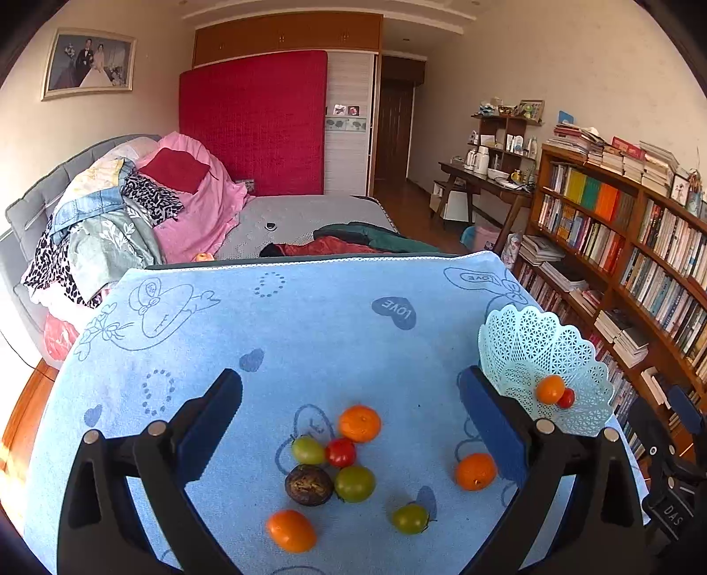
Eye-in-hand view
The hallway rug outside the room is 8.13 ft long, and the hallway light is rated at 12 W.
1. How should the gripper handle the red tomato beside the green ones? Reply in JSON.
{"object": "red tomato", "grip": "gentle", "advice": "Close the jaws slowly and avoid squeezing, so the skin doesn't split."}
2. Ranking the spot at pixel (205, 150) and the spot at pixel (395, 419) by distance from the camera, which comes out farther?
The spot at pixel (205, 150)
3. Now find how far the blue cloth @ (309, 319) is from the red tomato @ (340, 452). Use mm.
Around 201 mm
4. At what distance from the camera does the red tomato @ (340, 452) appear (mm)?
Around 210 mm
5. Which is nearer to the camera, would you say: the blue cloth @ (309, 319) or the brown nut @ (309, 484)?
The brown nut
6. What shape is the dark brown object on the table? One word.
Round
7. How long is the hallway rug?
8.13 ft long
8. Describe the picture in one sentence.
A gripper's dark jaws reach over a blue-covered surface with small fruits and a lacy basket, in a bedroom with a bed and full bookshelves.
